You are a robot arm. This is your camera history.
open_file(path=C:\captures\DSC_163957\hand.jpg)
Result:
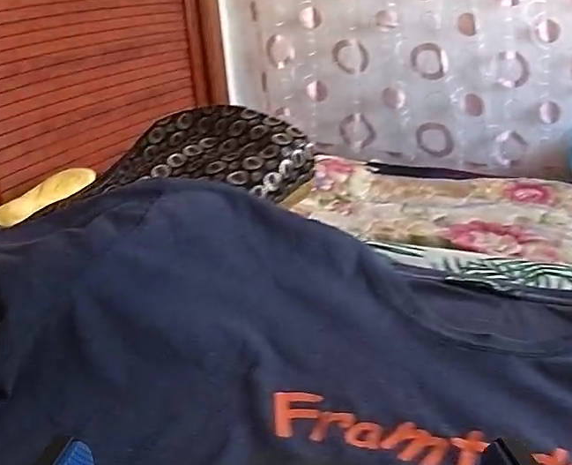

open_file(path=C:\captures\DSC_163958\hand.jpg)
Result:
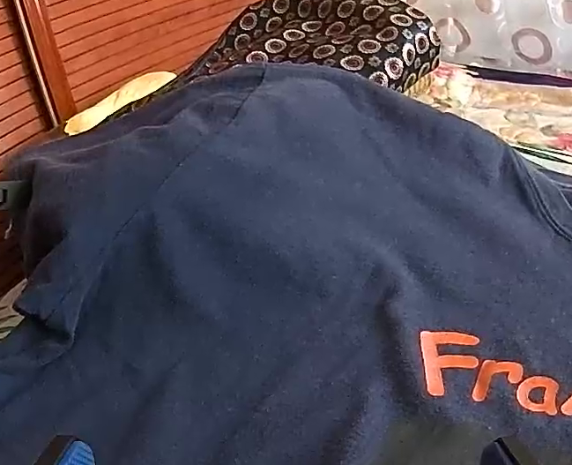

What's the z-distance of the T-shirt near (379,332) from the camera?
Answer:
25.6 centimetres.
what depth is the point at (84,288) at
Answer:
26.9 centimetres.
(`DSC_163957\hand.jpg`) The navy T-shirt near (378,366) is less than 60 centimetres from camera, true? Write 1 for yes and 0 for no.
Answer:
1
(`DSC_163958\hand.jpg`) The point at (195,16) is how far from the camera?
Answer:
106.6 centimetres.
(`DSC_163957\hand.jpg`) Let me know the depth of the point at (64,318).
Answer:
31.4 centimetres.
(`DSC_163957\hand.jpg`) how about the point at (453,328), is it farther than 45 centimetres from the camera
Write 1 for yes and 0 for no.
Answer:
0
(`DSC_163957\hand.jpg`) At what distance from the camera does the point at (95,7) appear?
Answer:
104.2 centimetres.
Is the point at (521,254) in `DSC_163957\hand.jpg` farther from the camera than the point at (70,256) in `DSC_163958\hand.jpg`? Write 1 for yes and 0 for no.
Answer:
1
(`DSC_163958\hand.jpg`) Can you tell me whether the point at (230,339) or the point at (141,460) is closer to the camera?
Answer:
The point at (141,460).
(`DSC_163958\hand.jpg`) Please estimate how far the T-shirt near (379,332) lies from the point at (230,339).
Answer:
7.3 centimetres.
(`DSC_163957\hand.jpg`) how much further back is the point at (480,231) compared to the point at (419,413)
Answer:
92.0 centimetres.
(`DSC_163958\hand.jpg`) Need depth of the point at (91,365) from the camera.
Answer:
26.9 centimetres.
